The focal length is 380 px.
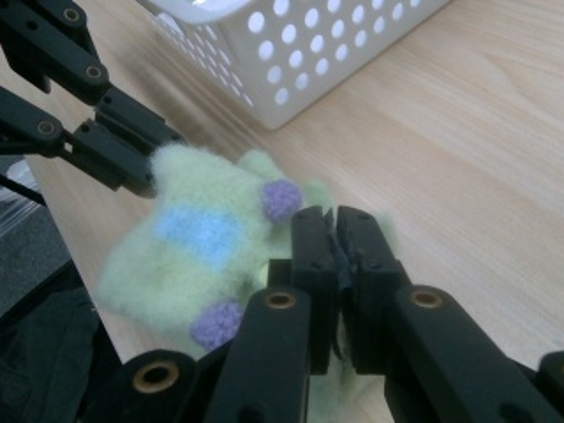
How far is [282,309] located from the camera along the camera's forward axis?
0.066 m

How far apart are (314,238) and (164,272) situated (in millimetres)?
38

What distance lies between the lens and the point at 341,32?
211 mm

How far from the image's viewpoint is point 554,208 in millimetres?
164

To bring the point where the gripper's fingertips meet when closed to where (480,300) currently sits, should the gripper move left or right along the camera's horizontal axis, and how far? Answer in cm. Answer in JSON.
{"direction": "right", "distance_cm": 6.9}

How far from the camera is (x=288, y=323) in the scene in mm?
62

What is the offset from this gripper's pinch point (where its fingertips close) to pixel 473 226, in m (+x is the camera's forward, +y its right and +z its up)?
(0.058, 0.074, 0.000)

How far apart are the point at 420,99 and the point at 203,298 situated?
0.180m

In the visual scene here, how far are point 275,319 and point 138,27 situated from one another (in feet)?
1.204

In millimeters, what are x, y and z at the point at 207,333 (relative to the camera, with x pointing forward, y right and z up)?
(87, -17, -28)

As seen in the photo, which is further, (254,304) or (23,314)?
(23,314)

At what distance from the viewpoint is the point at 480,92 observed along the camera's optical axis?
20.7 centimetres

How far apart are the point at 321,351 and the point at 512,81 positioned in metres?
0.201

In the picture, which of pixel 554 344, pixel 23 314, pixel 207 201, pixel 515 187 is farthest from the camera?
pixel 23 314

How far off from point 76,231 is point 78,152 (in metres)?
0.118

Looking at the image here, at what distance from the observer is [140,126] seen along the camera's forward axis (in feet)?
0.470

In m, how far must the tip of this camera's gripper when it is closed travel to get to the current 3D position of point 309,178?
0.101

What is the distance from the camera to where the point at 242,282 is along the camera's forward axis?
0.092 metres

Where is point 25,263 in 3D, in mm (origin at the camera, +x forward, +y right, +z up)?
(1055, -695, -141)

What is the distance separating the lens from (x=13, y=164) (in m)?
1.263

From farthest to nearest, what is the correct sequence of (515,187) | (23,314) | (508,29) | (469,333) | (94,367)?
1. (23,314)
2. (94,367)
3. (508,29)
4. (515,187)
5. (469,333)

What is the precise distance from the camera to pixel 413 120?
21.0 centimetres

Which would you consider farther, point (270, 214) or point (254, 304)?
point (270, 214)

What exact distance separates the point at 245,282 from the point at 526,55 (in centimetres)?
21.7

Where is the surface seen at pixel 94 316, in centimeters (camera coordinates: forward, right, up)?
(28.8, -13.9, -7.8)

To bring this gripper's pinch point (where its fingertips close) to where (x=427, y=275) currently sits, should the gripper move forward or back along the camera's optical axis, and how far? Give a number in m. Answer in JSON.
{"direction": "forward", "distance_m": 0.053}

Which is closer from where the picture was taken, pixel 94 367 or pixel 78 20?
pixel 78 20
